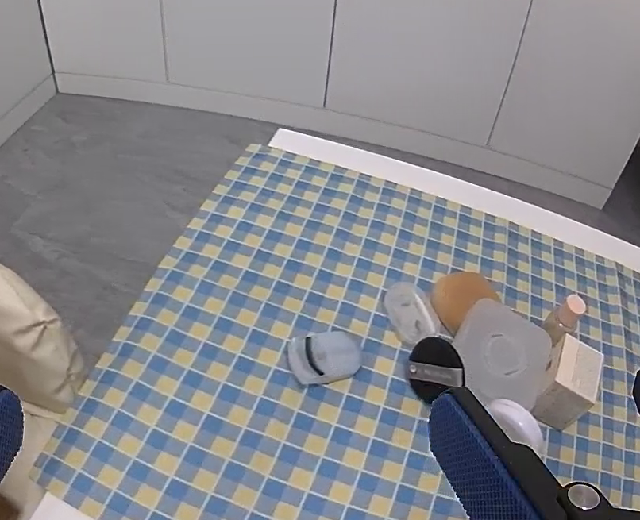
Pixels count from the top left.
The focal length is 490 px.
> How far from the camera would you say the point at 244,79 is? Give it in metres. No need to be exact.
1.28
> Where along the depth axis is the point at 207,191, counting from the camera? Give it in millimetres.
1160
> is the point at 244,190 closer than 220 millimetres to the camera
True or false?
False
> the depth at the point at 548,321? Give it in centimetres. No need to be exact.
40
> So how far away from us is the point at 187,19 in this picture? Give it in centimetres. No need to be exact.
117
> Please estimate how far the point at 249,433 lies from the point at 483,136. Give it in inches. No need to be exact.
46
